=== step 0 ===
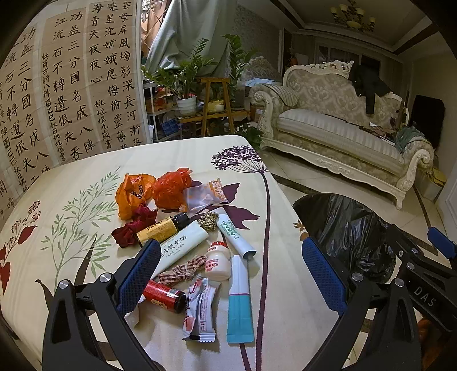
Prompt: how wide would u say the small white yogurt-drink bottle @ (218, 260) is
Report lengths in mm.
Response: 25 millimeters

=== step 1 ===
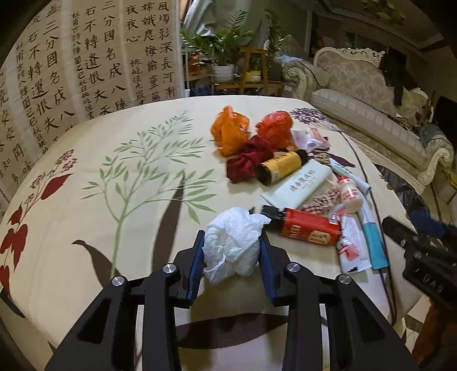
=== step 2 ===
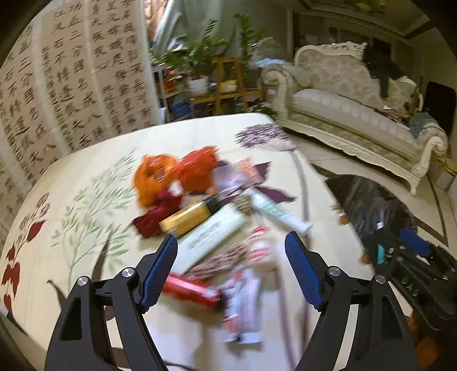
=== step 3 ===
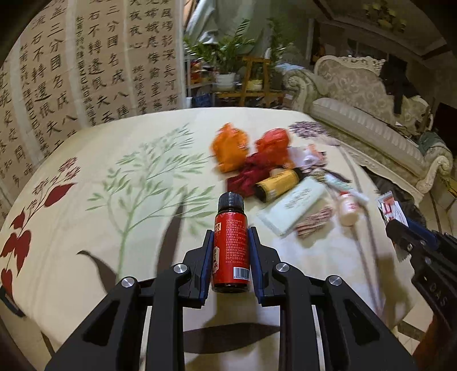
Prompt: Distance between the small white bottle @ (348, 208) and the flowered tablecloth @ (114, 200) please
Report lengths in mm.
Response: 282 millimeters

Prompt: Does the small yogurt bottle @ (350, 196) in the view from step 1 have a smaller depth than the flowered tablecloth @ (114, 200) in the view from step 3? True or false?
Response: True

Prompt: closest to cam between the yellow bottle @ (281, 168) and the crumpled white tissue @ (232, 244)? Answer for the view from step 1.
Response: The crumpled white tissue

